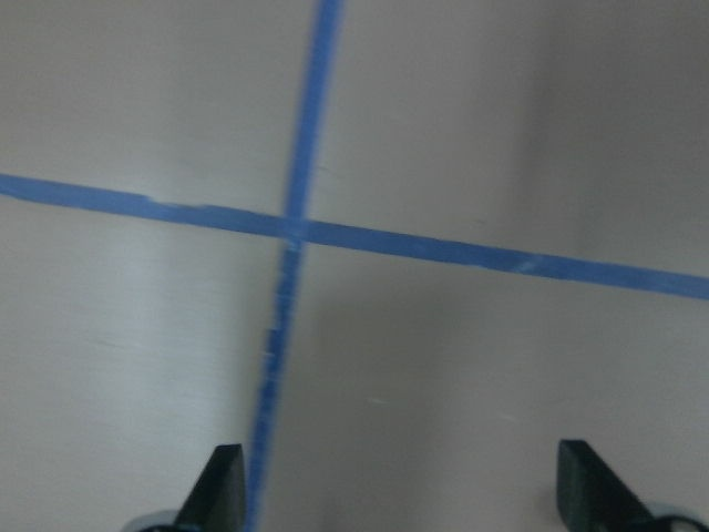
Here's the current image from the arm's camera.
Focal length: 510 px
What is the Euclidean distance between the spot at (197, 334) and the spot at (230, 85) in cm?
10.8 cm
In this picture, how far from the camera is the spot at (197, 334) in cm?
22.9 cm
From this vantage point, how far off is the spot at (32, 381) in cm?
23.4 cm
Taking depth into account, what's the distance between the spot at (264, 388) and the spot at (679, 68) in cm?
22.2 cm
